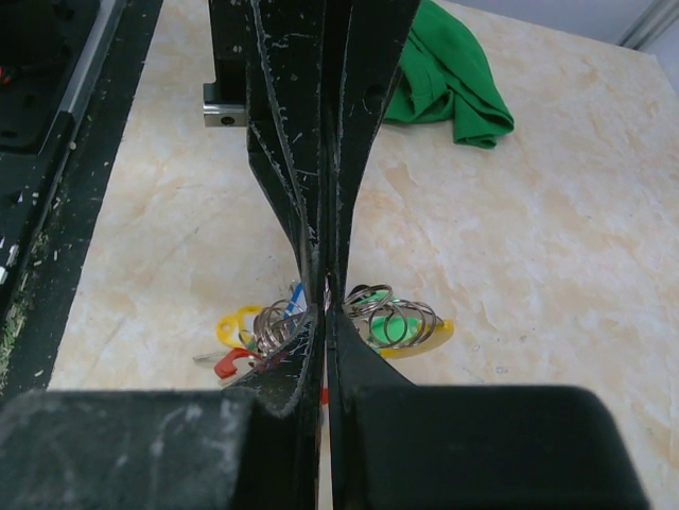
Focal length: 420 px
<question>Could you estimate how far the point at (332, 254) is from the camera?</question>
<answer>~15.5 centimetres.</answer>
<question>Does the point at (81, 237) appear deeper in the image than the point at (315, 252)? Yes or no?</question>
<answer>Yes.</answer>
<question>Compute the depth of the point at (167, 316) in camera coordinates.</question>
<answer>~28.1 centimetres.</answer>
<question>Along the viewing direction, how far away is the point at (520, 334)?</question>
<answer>~34.4 centimetres.</answer>
